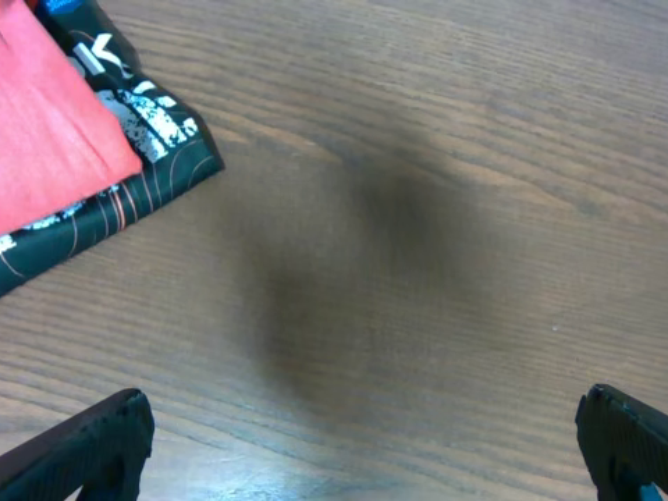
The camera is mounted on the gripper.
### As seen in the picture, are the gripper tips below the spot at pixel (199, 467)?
No.

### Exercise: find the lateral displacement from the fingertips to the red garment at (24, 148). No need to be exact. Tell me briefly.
From here, 16 cm left.

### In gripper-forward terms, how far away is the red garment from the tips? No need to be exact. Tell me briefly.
14 cm more.

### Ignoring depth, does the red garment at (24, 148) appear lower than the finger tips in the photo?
No.

